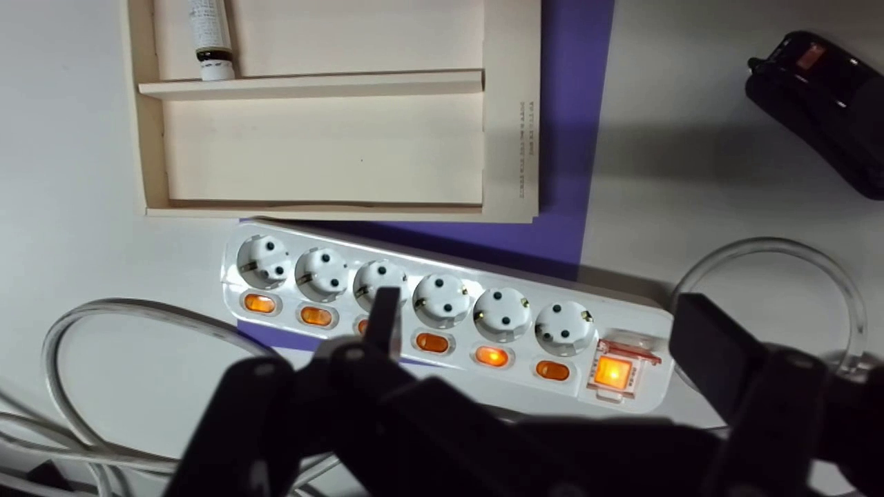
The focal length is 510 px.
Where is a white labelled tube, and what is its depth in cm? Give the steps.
Pixel: (209, 31)
Edges: (193, 42), (229, 37)
Apparent span = √((229 - 193)² + (42 - 37)²) = 36 px
Real span ≈ 2.4 cm
Distance = focal length × real span / apparent span = 510 × 2.4 / 36 = 34.0 cm
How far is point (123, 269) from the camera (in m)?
0.407
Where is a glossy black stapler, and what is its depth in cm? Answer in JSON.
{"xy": [822, 111], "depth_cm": 30.2}
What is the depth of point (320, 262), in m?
0.363
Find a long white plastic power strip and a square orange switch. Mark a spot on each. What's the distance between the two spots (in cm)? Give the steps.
Long white plastic power strip: pixel (464, 331), depth ≈ 34.4 cm
Square orange switch: pixel (612, 372), depth ≈ 33.9 cm
Offset in the image plane ≈ 10.2 cm
Depth offset = 34.4 - 33.9 = 0.5 cm
Straight-line distance = √(offset in the image plane² + depth offset²) = √(10.2² + 0.5²) = 10.2 cm
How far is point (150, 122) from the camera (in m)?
0.369
